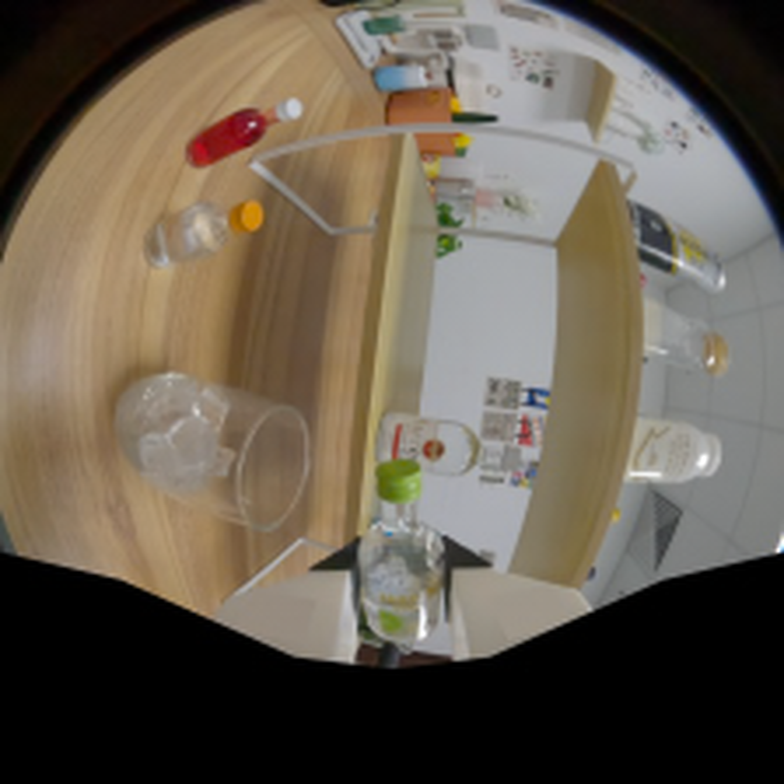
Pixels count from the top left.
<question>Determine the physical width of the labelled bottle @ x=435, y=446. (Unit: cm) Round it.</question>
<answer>About 3cm.</answer>
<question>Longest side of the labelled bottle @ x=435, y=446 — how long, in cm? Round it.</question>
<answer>Approximately 6cm.</answer>
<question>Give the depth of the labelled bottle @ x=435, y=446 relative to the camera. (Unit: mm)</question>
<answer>About 193mm from the camera.</answer>
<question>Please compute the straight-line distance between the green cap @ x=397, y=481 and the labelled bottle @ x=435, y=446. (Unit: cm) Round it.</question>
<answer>Straight line: 10cm.</answer>
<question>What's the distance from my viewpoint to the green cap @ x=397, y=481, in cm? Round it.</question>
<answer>Somewhere near 10cm.</answer>
